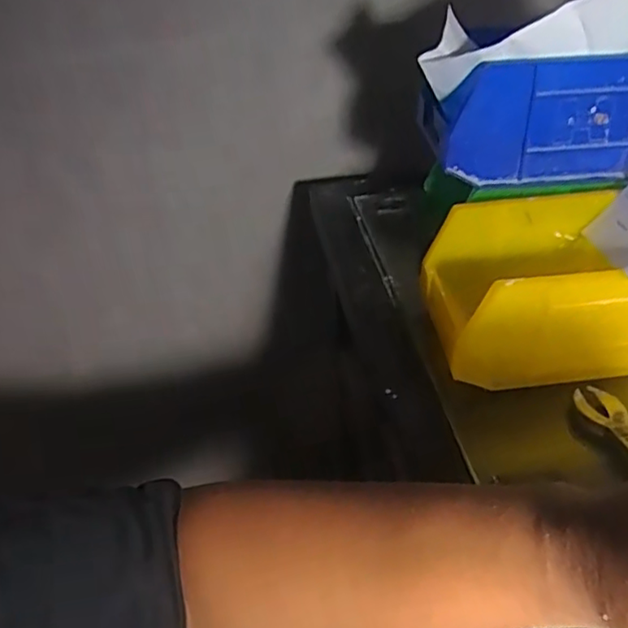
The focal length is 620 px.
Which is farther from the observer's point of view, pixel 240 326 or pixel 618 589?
pixel 240 326

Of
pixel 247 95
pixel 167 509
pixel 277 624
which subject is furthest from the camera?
pixel 247 95

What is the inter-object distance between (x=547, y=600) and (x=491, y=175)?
0.285 meters

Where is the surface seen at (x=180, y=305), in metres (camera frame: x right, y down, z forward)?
(-0.169, -0.009, 0.798)

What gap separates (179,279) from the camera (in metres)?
0.774

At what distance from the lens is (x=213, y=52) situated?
0.580m

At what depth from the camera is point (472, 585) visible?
0.806 ft

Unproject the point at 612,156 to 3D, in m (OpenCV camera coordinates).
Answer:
(0.207, -0.109, 0.422)

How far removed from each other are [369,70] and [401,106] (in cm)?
5.1

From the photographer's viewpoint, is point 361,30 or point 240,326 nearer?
point 361,30

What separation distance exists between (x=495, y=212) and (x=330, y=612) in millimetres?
275

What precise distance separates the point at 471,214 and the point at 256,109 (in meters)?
0.334

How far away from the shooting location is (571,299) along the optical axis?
14.27 inches

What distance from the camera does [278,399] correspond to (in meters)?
0.851

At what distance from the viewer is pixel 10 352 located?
0.806 meters

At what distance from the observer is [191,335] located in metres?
0.819

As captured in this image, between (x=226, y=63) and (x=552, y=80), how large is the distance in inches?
12.93

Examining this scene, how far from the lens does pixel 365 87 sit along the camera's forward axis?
647mm

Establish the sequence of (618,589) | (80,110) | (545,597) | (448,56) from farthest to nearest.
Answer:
(80,110), (448,56), (545,597), (618,589)

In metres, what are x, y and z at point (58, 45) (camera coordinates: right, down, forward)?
(-0.199, -0.209, 0.503)

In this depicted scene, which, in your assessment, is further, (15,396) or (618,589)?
(15,396)

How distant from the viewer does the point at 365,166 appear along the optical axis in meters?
0.708
